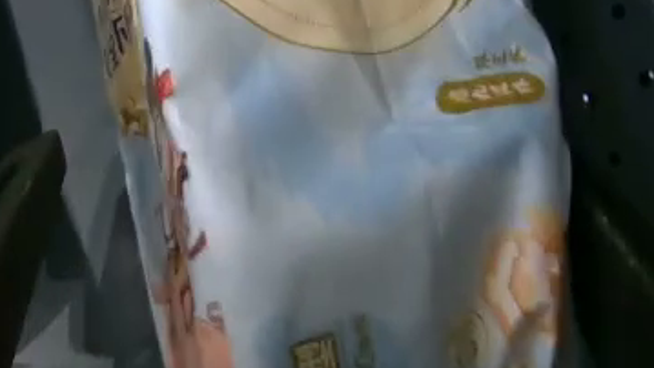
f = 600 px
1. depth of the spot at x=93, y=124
Roughly 17.4 cm.
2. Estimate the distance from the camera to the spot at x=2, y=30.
Maybe 16.7 cm.
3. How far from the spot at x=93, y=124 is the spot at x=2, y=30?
approx 4.0 cm
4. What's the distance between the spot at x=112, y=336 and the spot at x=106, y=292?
About 1.3 cm apart.
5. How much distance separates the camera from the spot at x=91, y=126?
The camera is 17.4 cm from the spot at x=91, y=126.
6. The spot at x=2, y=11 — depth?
16.7 cm from the camera.
